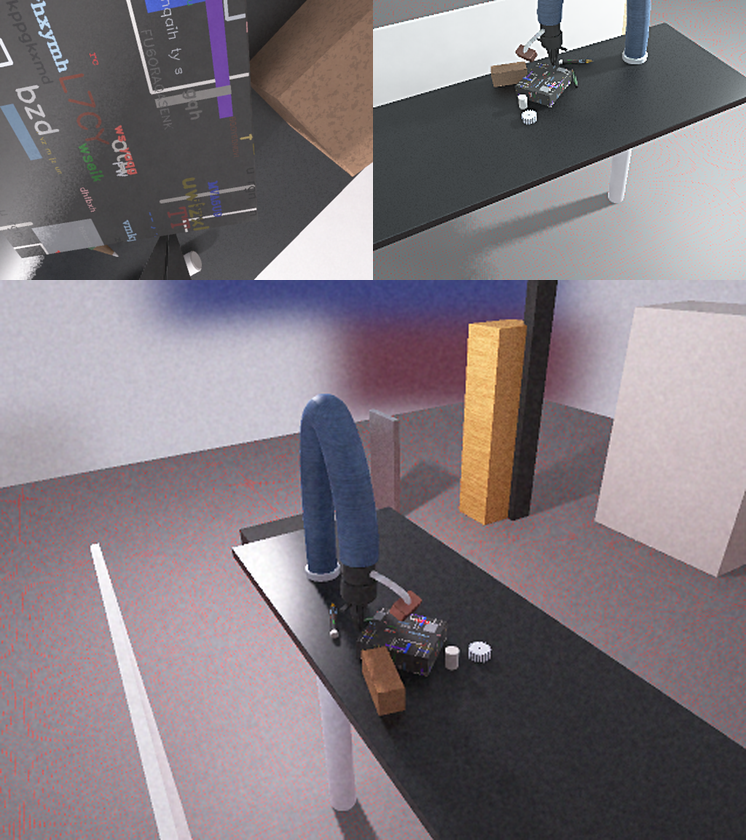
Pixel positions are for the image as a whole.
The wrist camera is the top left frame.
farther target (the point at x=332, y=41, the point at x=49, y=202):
The point at x=49, y=202
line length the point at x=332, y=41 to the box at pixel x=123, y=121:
7.8cm
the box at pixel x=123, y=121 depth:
8.9cm
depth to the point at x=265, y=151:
14.9cm
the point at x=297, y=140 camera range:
14.6cm
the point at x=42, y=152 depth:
9.4cm
